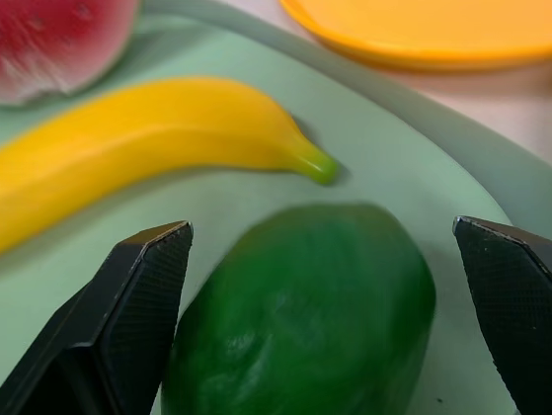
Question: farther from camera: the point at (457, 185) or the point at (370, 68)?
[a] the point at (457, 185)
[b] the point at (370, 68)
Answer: [b] the point at (370, 68)

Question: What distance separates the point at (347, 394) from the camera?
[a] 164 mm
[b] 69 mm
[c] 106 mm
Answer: [b] 69 mm

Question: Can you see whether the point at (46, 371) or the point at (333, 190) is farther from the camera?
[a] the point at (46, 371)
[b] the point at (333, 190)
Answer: [b] the point at (333, 190)

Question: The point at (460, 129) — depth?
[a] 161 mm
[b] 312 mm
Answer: [a] 161 mm

